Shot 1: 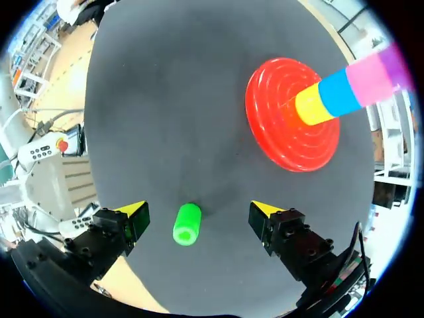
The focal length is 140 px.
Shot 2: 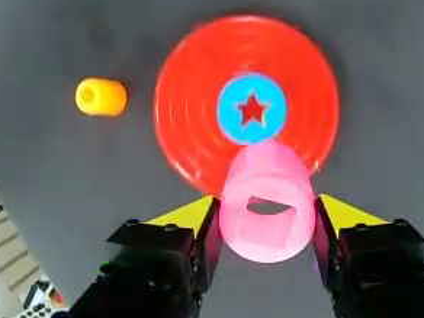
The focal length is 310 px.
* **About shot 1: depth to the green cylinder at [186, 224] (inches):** 4.5
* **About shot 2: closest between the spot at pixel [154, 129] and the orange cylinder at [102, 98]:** orange cylinder at [102, 98]
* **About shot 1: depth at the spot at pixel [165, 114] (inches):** 6.4
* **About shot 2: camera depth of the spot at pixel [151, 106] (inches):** 11.5
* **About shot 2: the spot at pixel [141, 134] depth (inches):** 11.7
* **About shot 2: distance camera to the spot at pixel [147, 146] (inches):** 11.8
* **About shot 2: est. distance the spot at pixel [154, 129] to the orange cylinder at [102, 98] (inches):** 2.6
